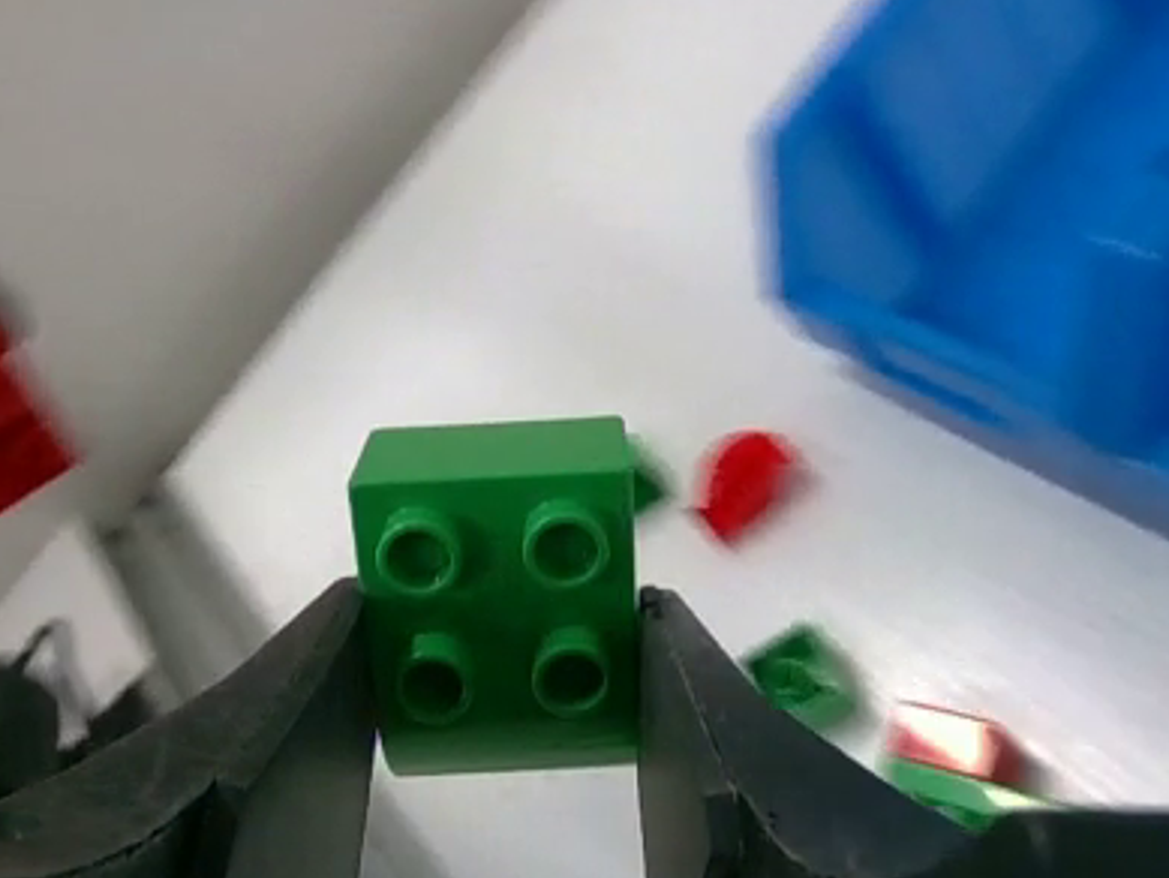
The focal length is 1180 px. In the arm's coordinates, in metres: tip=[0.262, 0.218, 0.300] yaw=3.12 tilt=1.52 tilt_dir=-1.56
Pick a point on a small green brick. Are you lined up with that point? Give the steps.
Small green brick: at (803, 672)
Going straight down, the gripper lands at: (506, 612)
Error right in the picture ≈ -0.070 m (as if seen from straight overhead; perspective puts the point's pixel right of the landing spot)
Error up in the picture ≈ 0.118 m (as if seen from straight overhead; perspective puts the point's pixel below the landing spot)
Picture right, in the arm's axes = (cos(yaw), sin(yaw)) = (cos(3.12), sin(3.12)) = (-1.000, 0.022)
Picture up, in the arm's axes = (-sin(yaw), cos(yaw)) = (-0.022, -1.000)
Move = error right · picture right + error up · picture up = -0.070 · (-1.000, 0.022) + 0.118 · (-0.022, -1.000) = (0.067, -0.120) m
Goal = tip + move = (0.262, 0.218) + (0.067, -0.120) = (0.329, 0.098) m
Length of the move = √(0.067² + (-0.120)²) = 0.137 m
Lined up (within 0.02 m)? 0.137 ≥ 0.02, so no
